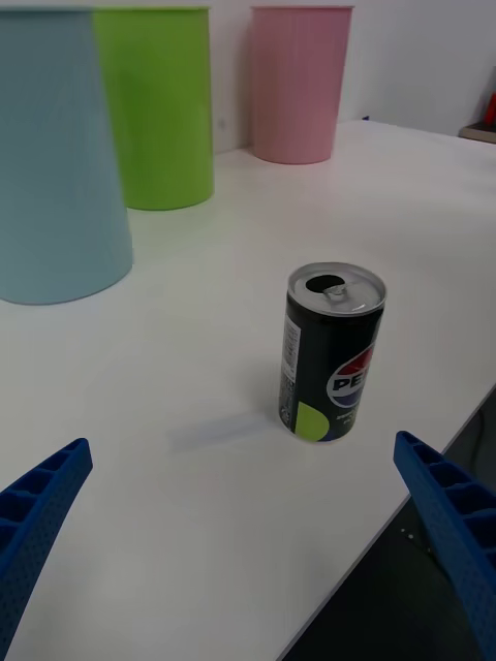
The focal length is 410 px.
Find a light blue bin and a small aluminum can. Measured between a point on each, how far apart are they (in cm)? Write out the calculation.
Light blue bin: at (53, 156), depth ~ 31.3 cm
Small aluminum can: at (331, 353), depth ~ 21.4 cm
Offset across the image ~ 24.5 cm
Depth offset = 31.3 - 21.4 = 9.9 cm
Distance = sqrt(offset across the image**2 + depth offset**2) = sqrt(24.5**2 + 9.9**2) = 26.4 cm
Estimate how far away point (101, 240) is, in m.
0.378
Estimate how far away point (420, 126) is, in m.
1.210
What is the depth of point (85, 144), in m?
0.329
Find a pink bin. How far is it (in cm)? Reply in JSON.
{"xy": [300, 82], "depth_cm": 63.9}
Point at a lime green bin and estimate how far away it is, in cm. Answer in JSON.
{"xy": [157, 104], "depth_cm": 47.7}
